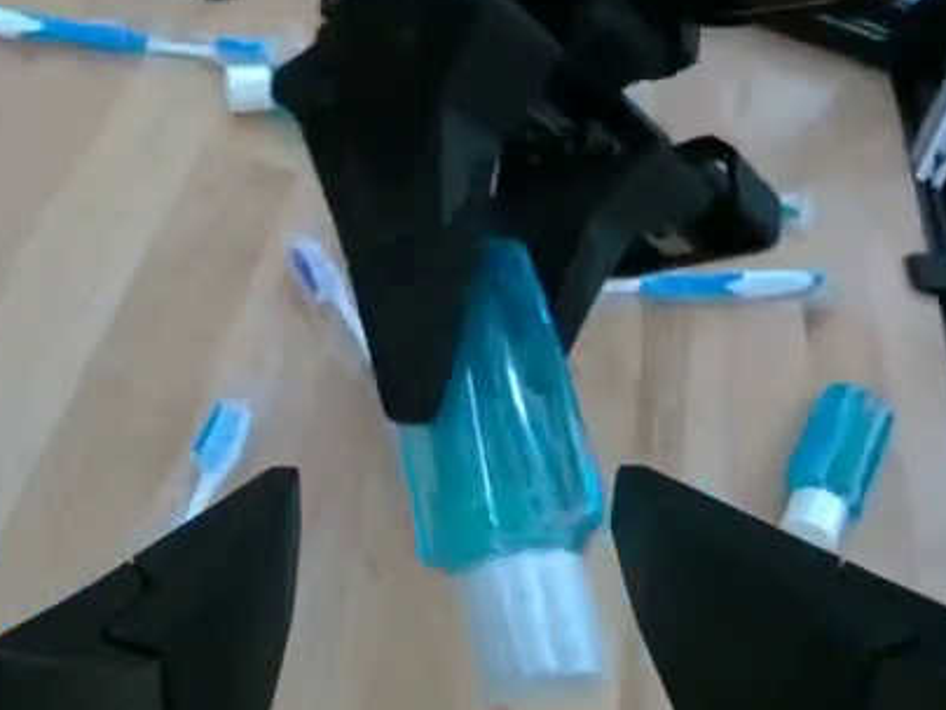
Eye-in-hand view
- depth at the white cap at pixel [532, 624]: 0.12m
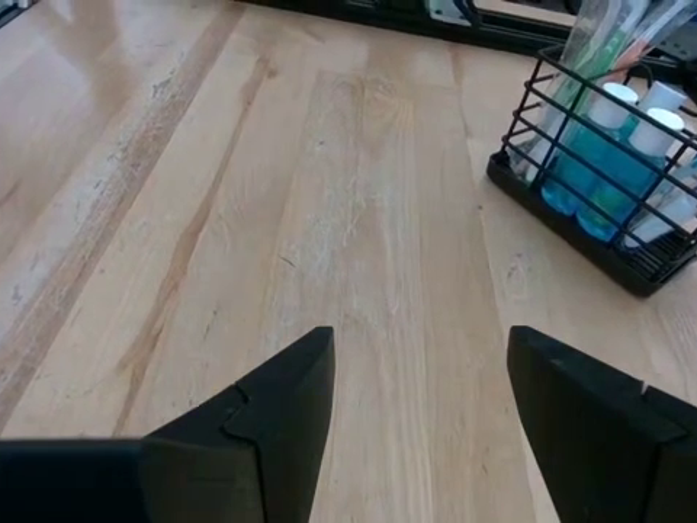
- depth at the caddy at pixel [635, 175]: 0.29m
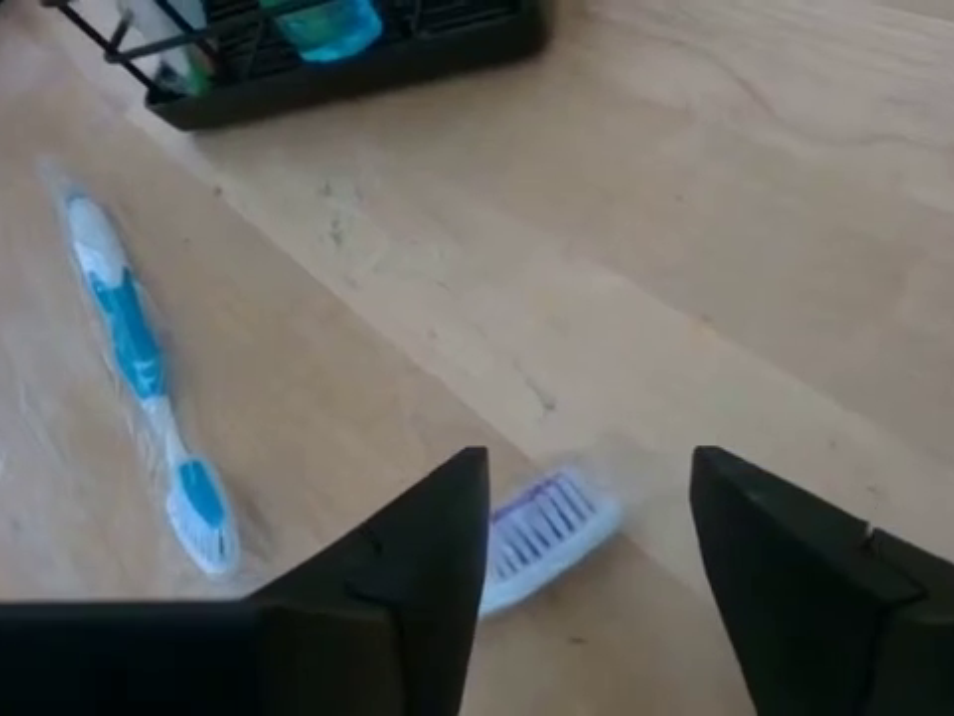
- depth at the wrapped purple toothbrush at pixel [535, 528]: 0.13m
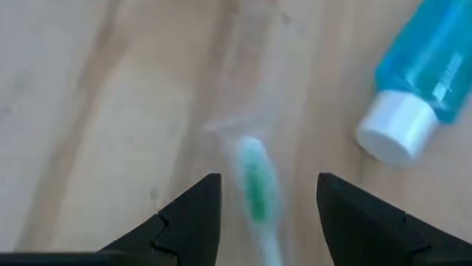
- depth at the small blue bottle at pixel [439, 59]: 0.12m
